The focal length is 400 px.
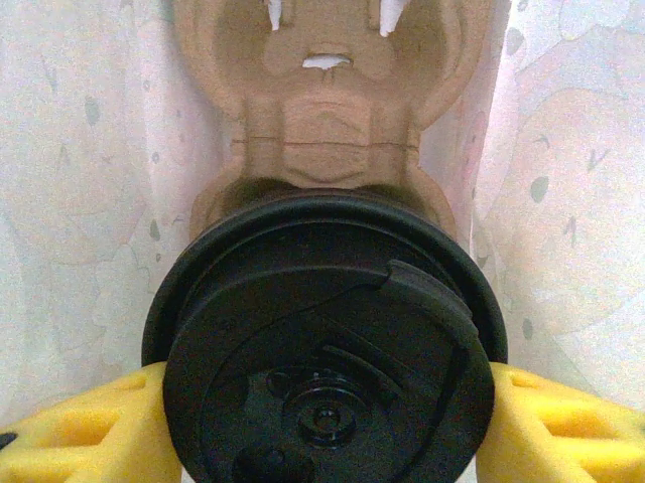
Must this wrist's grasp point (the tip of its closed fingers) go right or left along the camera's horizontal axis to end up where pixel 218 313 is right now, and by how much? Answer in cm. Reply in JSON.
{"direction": "left", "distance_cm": 2.2}

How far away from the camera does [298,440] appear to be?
0.082 m

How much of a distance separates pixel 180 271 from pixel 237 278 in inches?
0.90

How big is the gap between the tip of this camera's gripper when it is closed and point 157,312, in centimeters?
4.5

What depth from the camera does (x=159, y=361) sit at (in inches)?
3.76

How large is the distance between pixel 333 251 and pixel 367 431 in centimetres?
3.8

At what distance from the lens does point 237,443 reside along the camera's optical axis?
3.23 inches

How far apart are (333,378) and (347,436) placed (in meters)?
0.015

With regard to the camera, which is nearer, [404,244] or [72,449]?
[72,449]

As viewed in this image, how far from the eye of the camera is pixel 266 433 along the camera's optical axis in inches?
3.21

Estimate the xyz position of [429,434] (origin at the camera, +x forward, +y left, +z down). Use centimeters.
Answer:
(8.1, -2.2, 4.0)

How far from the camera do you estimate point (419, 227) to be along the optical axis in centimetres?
8.9

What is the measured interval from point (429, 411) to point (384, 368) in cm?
1.4

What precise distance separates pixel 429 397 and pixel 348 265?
0.107ft

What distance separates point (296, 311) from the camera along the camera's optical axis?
7.5 cm

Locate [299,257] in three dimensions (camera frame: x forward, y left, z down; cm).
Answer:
(7.7, 0.5, 0.3)

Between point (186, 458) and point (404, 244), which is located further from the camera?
point (404, 244)

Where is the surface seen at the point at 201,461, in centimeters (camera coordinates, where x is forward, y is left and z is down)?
(7.3, 2.3, 4.1)

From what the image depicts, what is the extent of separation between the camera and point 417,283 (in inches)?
2.96

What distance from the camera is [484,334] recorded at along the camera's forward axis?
0.097 m

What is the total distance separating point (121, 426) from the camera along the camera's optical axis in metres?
0.066

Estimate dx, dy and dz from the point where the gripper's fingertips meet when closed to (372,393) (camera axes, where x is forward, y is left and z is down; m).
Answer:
(-0.014, -0.008, -0.004)
